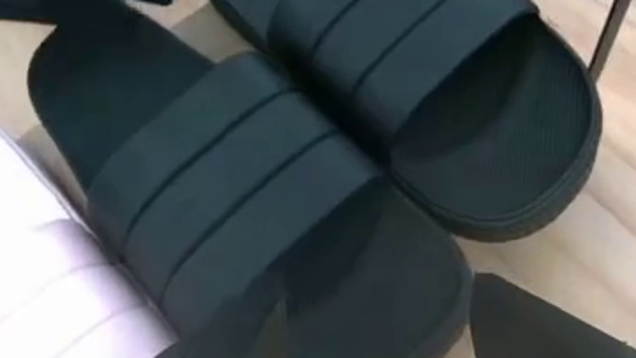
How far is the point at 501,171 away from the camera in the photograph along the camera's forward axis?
0.22 meters

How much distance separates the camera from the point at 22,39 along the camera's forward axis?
45.0 cm

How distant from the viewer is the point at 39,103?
28.5 cm

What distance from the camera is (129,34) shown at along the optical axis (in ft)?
0.95

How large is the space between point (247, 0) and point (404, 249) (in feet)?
0.51

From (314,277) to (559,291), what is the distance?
123 mm

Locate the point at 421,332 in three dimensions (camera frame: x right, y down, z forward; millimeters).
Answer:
(36, 53, 197)

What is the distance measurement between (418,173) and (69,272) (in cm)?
13.6

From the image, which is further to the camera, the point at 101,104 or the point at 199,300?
the point at 101,104

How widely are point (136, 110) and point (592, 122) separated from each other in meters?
0.19

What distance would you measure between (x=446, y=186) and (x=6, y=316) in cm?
16.6

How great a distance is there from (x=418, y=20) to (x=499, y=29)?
0.03 metres

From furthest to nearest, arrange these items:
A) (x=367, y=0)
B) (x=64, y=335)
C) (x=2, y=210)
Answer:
(x=2, y=210) > (x=367, y=0) > (x=64, y=335)

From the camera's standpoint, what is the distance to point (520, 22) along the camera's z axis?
0.24m

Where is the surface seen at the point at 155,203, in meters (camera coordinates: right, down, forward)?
(-0.057, 0.009, 0.204)

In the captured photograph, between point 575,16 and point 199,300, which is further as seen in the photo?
point 575,16

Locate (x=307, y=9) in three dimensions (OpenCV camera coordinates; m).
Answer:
(-0.004, -0.066, 0.228)

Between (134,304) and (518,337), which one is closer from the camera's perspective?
(518,337)

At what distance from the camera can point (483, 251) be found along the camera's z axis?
11.00 inches

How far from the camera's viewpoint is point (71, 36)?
0.985ft

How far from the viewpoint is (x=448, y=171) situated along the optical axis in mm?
227

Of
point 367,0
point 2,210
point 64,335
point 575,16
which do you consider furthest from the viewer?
point 575,16

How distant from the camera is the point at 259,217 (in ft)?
0.65
